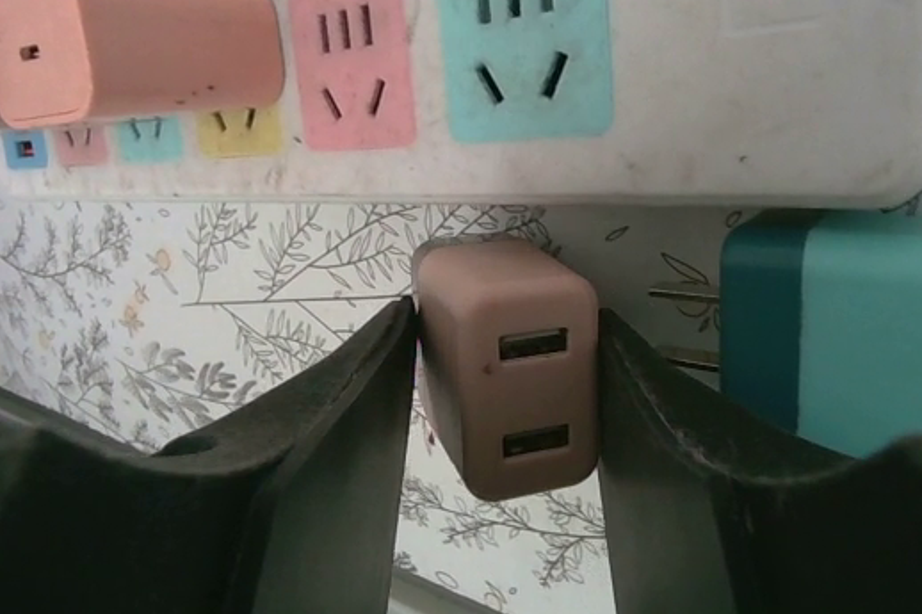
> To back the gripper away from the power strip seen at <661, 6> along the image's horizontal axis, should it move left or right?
left
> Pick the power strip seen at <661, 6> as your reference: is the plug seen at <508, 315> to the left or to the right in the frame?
left
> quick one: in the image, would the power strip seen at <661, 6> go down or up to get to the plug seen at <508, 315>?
down
